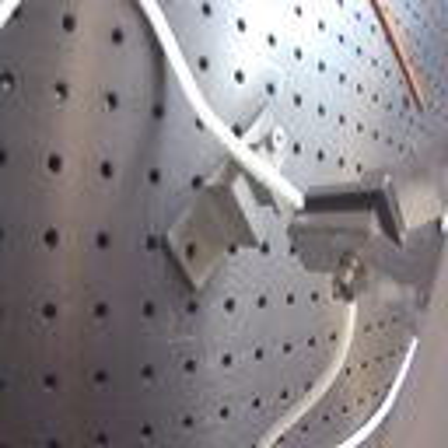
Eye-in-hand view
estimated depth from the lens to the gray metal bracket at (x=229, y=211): 182 mm.
